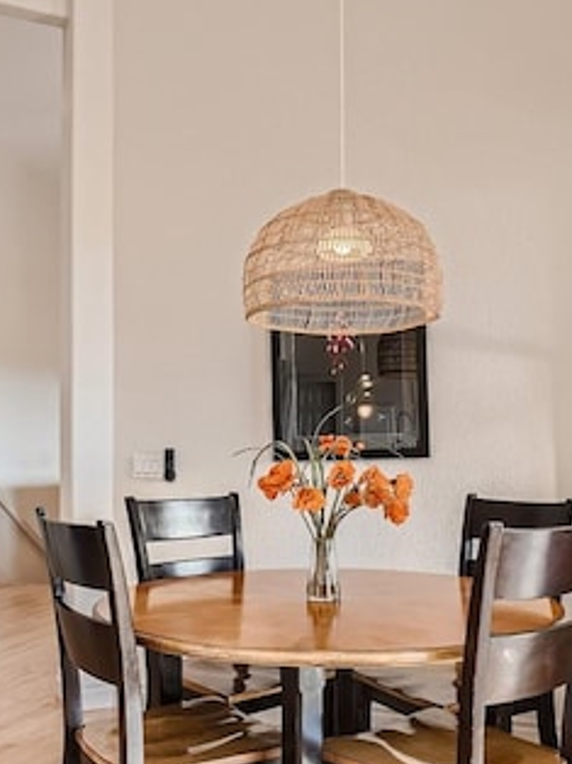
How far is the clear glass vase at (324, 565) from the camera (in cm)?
236.8
